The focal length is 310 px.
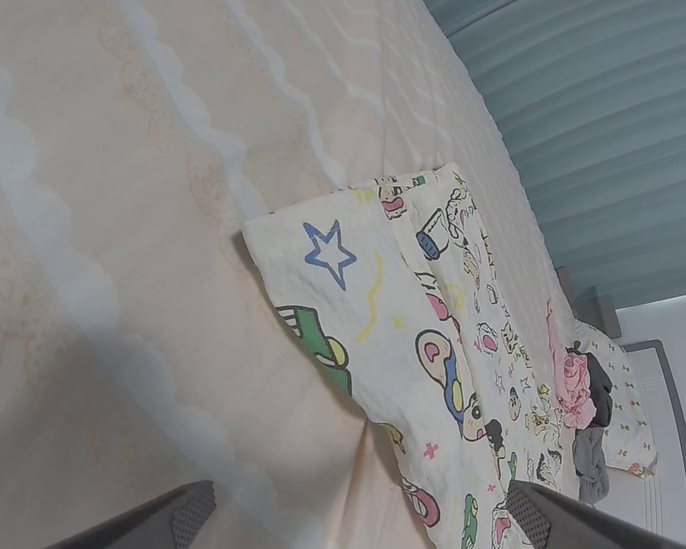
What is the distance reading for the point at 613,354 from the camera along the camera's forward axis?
108.0 centimetres

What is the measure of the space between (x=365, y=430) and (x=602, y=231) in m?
1.74

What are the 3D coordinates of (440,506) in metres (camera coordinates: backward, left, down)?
(-0.128, -0.050, 0.117)

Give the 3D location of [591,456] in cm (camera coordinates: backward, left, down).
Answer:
(-66.3, -74.9, 51.4)

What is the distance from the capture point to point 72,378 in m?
0.07

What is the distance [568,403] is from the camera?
1.980ft

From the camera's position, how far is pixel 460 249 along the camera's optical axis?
248 mm

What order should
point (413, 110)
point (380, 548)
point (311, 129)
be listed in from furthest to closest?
point (413, 110)
point (311, 129)
point (380, 548)

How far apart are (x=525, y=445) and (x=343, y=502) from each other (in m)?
0.33

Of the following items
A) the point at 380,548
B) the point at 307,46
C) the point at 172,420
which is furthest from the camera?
the point at 307,46

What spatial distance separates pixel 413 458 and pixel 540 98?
4.942 feet

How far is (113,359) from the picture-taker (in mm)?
77

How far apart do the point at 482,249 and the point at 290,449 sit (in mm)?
321

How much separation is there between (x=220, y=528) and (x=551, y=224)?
5.705ft

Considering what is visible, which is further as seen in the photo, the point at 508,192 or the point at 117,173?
the point at 508,192

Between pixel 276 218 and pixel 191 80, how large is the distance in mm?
88

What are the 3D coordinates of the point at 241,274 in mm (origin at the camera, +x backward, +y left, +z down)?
(-120, 39, -1)

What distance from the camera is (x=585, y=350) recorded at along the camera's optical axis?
3.473 feet

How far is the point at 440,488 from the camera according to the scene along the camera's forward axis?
0.13 m

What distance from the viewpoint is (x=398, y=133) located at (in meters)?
0.29

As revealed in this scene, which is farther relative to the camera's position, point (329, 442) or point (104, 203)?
point (329, 442)

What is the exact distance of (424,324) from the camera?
0.470 ft

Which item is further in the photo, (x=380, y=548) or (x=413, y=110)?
(x=413, y=110)
